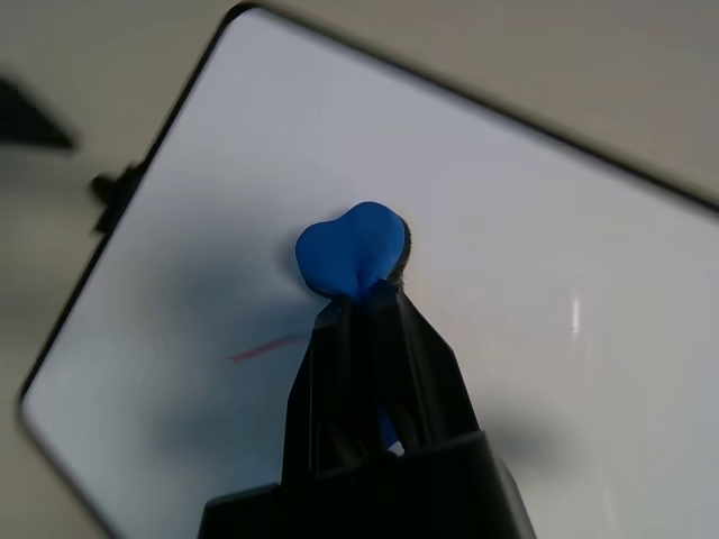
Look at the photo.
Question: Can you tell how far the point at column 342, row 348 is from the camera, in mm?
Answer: 99 millimeters.

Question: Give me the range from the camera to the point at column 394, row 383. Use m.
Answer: 0.088 meters.

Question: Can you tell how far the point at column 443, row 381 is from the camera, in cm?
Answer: 8.4 centimeters.

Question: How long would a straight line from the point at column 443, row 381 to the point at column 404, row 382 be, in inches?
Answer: 0.3 inches.

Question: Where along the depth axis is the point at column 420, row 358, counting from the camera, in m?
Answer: 0.089 meters.

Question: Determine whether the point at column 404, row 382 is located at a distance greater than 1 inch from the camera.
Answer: Yes.

